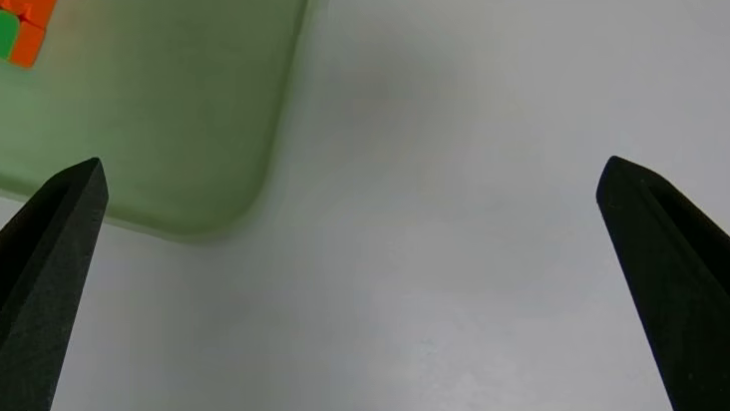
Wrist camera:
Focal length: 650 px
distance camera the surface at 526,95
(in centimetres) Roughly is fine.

27 cm

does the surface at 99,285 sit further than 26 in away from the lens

Nope

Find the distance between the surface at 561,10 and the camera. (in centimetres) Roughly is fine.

27 cm

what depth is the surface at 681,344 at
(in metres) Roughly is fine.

0.10 m

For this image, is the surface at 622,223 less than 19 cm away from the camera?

Yep

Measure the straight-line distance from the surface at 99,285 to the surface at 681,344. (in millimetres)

235 mm

